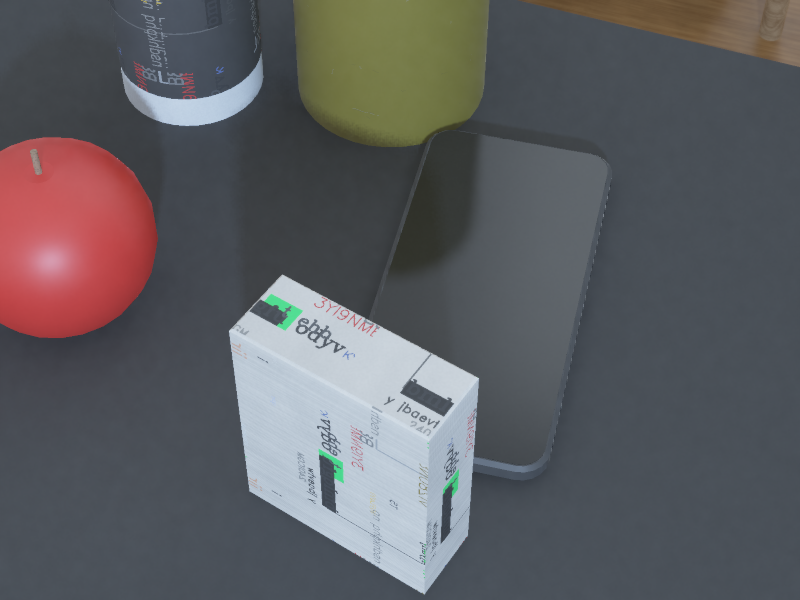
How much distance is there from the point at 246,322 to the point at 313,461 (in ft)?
0.177

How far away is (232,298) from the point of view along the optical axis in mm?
601

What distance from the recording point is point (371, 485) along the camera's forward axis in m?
0.490

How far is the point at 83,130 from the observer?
65.8cm

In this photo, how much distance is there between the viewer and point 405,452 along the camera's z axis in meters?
0.463

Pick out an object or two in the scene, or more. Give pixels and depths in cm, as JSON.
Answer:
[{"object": "phone", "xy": [498, 280], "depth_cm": 59.6}]

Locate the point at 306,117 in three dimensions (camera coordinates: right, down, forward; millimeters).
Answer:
(-39, -76, 663)

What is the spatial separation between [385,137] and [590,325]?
0.122 metres

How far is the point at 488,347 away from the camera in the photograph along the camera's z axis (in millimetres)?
576

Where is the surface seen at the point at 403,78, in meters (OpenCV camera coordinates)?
(0.001, -0.087, 0.623)

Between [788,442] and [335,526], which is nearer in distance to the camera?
[335,526]

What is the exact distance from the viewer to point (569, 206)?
2.035 ft

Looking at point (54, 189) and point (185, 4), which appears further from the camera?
point (185, 4)

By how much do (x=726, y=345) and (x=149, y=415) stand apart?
21.3 centimetres

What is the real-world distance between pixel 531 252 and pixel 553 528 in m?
0.117

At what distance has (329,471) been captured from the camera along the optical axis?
500mm

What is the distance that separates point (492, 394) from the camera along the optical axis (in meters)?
0.562
